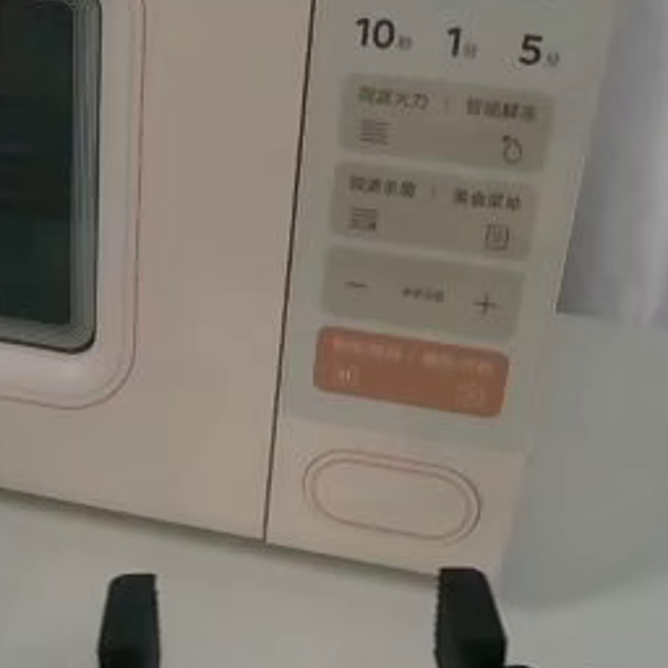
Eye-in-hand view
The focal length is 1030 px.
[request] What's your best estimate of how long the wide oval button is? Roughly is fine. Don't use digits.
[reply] Six centimetres
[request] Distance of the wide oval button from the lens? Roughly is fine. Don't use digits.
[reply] Thirty-four centimetres
